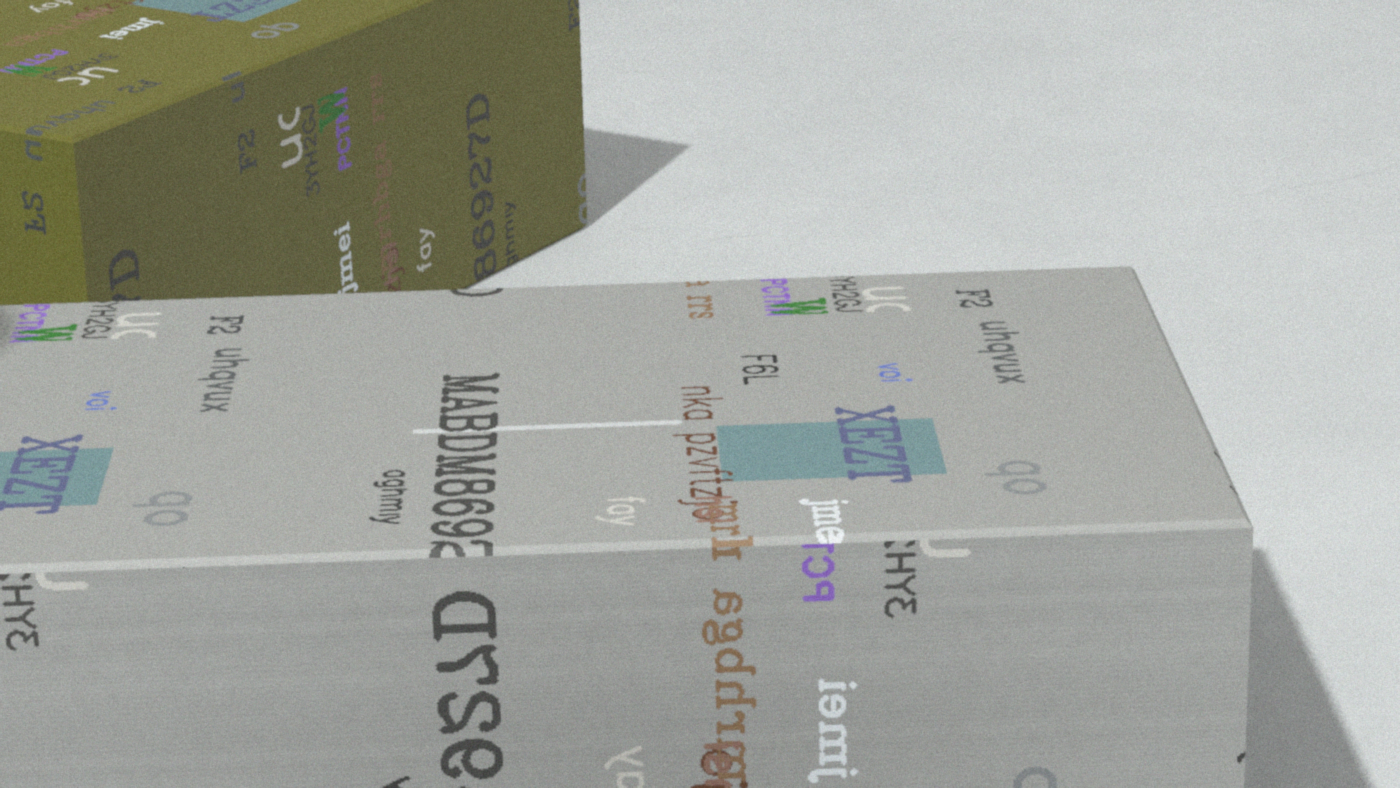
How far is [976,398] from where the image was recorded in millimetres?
438

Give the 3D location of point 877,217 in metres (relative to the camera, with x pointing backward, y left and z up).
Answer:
(-0.705, -0.035, 0.035)

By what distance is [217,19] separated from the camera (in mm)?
633

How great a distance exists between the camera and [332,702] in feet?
1.327

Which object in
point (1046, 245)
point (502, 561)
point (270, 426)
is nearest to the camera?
point (502, 561)

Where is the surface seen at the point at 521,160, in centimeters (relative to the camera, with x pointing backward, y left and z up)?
(-67.9, 3.4, 4.5)

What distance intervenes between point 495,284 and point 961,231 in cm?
9.4

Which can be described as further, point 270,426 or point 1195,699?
point 270,426

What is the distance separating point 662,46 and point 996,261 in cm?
16.9

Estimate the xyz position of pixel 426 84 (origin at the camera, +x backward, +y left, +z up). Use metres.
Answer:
(-0.648, 0.050, 0.057)

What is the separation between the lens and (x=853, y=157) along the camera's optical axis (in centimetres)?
74.2

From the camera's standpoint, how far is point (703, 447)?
42.5 centimetres

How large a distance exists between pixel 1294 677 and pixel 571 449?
0.442 feet

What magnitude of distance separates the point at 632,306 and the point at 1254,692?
4.25 inches

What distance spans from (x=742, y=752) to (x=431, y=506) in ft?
0.150

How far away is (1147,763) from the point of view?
411 mm

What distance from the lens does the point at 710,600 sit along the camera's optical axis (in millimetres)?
402

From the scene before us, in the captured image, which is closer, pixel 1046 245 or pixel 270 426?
pixel 270 426

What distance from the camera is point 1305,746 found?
1.601ft

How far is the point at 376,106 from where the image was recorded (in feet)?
2.086

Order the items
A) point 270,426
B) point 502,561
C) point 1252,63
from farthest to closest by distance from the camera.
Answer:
point 1252,63 > point 270,426 > point 502,561

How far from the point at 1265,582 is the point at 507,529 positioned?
6.83 inches
